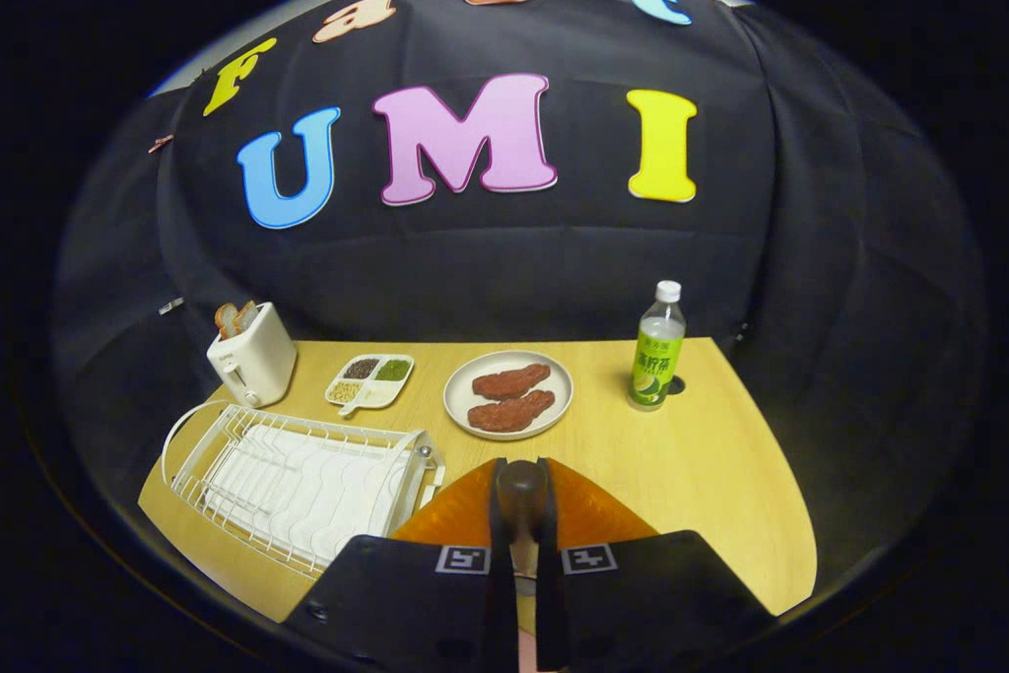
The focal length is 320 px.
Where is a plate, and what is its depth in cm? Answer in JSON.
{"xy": [502, 361], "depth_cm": 52.2}
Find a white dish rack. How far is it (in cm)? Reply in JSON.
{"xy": [301, 484], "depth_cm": 31.9}
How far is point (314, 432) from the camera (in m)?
0.41
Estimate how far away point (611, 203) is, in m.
0.56
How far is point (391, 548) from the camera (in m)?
0.06
